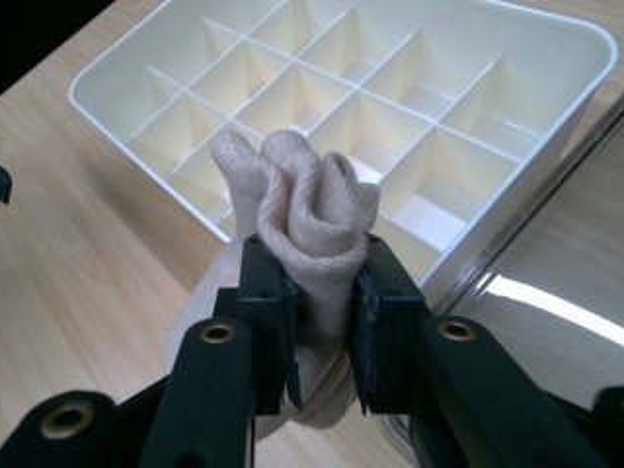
How far does the camera sit from the spot at pixel (369,348) in inches? Tell me briefly.
3.0 inches or so.

Please give distance of the spot at pixel (371,49) from the spot at pixel (137,102). (Unit: inches) Tell me briefly.
They're about 7.6 inches apart.

The spot at pixel (299,162) is how far from the spot at pixel (268,117) in inches? Tell me briefly.
9.1 inches or so.

Tell me the distance from the viewpoint to the spot at pixel (371,49). (Unit: inches) Tell me briefly.
I'd estimate 13.1 inches.

